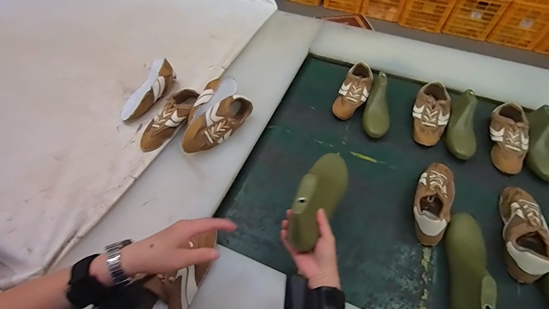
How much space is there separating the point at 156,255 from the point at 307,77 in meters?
0.855

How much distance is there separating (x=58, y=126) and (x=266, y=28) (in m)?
0.874

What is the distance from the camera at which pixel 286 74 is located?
1003mm

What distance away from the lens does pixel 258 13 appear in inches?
48.23

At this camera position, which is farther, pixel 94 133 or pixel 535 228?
pixel 94 133

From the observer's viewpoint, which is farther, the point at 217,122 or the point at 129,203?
the point at 217,122

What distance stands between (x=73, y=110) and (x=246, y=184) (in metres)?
0.637

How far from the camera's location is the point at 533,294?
23.19 inches

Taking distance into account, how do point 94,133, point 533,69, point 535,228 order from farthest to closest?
point 533,69
point 94,133
point 535,228

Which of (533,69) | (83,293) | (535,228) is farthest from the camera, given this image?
(533,69)

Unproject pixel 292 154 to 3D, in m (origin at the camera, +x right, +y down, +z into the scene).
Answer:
(0.057, 0.001, 0.812)

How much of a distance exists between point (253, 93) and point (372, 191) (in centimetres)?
50.4

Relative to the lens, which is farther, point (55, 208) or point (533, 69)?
point (533, 69)

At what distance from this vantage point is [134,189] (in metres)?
0.664

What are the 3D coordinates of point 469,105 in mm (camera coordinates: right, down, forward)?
(624, -158, 831)

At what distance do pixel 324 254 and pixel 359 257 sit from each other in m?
0.242

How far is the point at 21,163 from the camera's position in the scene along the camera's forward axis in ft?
2.376

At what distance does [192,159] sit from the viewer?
72.8 cm

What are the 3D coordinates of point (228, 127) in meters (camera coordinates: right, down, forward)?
(-0.132, -0.078, 0.755)

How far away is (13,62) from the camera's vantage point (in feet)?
3.393

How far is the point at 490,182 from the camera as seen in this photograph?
76.0cm

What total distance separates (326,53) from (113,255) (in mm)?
1043

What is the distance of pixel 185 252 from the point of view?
34.3 cm
